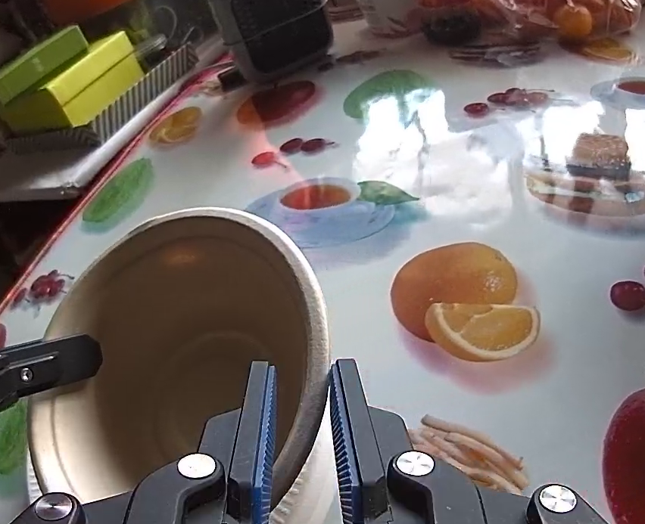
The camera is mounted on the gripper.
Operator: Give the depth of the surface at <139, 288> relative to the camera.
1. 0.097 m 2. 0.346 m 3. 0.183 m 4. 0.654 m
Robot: 3
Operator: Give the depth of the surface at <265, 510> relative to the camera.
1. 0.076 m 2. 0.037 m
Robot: 1
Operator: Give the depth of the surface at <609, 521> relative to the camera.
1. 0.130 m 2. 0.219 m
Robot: 1
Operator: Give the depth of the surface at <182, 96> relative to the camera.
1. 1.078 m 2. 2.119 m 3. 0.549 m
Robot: 3
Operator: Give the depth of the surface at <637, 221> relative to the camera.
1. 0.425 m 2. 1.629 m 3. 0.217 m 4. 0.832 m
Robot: 3
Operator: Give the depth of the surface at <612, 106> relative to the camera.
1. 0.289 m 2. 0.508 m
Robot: 1
